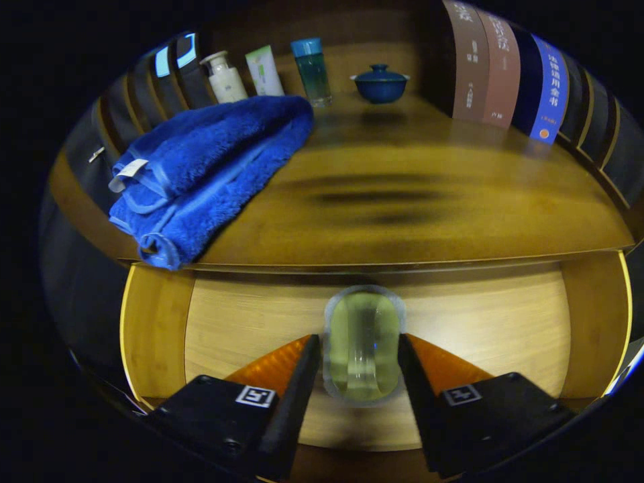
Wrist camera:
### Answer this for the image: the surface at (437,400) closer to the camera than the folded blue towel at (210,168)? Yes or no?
Yes.

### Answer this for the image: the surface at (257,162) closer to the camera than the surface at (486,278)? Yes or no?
Yes.

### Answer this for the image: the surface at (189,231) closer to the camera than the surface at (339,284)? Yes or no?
Yes.

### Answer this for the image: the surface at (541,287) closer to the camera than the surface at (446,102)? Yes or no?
Yes.

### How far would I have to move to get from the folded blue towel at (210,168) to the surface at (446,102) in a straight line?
Roughly 10.1 inches.

